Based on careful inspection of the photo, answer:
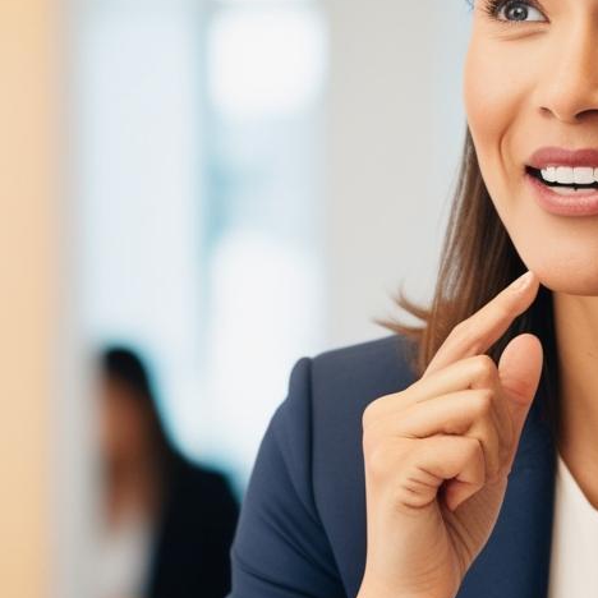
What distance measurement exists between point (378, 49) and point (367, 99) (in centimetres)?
17

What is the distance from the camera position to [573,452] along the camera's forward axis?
1.76 m

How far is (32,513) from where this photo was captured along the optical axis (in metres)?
6.09

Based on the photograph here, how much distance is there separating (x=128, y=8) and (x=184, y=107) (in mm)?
355

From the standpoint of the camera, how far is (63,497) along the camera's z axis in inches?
242

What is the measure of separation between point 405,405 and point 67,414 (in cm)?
470

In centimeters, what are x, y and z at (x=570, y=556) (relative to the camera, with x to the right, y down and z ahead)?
(22, 21, 170)

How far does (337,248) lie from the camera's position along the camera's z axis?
681 cm

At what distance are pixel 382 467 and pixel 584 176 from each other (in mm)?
298

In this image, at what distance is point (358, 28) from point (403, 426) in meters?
5.45

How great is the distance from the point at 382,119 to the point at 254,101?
1.45ft

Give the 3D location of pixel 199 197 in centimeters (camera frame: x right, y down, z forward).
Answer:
(-31, -32, 661)

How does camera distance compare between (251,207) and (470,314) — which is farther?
(251,207)

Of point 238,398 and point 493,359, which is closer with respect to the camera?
point 493,359

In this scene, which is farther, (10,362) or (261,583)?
(10,362)

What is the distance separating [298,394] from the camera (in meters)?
1.79

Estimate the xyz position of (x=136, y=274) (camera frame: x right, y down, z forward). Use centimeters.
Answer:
(-50, -8, 646)

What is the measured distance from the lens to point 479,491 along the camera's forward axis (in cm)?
154

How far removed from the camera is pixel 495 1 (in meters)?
1.70

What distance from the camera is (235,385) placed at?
6576mm

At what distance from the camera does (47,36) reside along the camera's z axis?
240 inches
